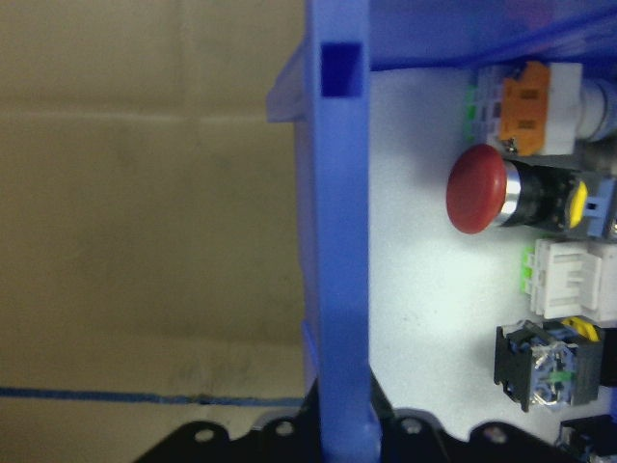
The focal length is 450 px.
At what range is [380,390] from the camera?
13.9cm

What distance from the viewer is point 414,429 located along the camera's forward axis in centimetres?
11.3

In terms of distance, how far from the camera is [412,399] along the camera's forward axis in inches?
11.03
